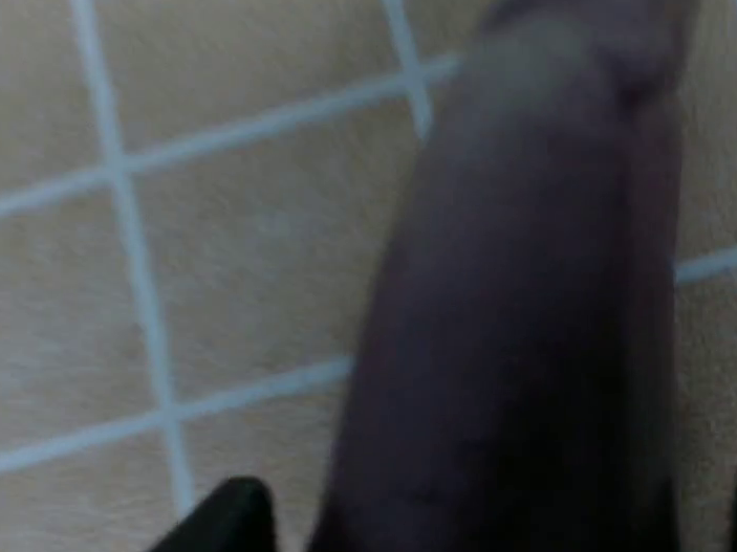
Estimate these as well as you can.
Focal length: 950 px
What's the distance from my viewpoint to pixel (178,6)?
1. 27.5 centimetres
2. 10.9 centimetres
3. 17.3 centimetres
3
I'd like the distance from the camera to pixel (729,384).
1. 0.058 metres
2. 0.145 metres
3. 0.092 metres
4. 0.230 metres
2
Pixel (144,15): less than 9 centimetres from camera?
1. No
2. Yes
1
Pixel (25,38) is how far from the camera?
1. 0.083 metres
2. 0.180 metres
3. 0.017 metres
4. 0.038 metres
2
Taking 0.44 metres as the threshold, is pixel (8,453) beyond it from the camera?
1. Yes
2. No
2
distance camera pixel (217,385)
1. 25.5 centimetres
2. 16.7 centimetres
2
